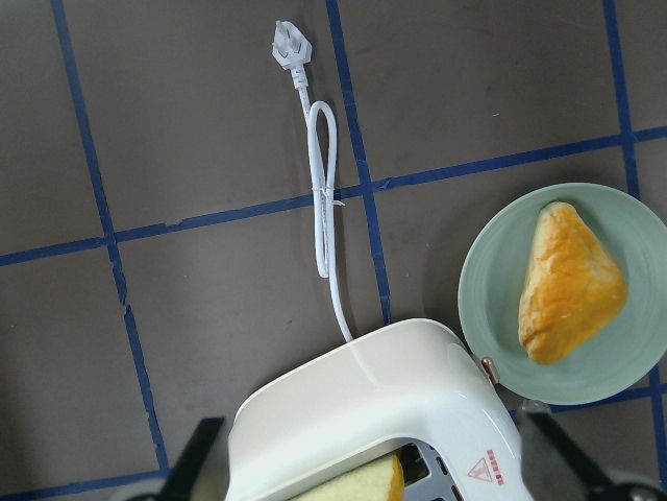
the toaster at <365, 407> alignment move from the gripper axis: Right 1 cm; down 6 cm.
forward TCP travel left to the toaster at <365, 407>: 15 cm.
